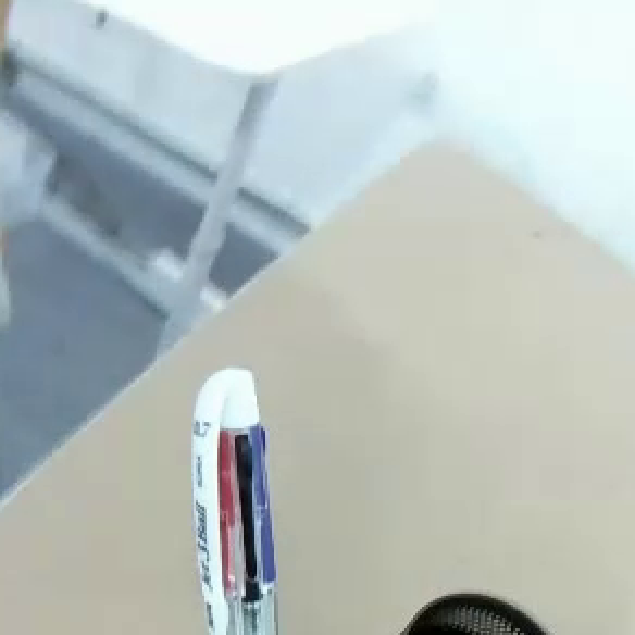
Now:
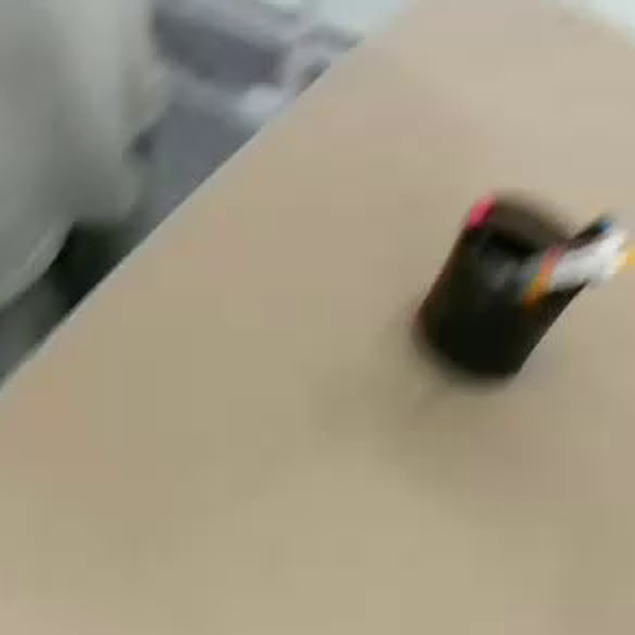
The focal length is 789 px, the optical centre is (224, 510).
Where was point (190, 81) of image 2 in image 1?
[92, 237]
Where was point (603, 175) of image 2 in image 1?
[580, 466]
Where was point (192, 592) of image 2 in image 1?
out of view
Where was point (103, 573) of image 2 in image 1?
out of view
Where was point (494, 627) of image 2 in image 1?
out of view
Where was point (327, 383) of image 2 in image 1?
out of view
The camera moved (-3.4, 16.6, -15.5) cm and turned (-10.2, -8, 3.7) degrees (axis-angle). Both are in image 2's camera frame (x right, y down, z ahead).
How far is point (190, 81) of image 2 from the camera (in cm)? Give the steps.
Same point in image 1: (92, 237)
Lens distortion: too large to triangulate
Estimated depth ≈ 187.4 cm
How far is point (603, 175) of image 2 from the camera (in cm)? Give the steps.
Same point in image 1: (580, 466)
Lens distortion: too large to triangulate
Estimated depth ≈ 60.2 cm
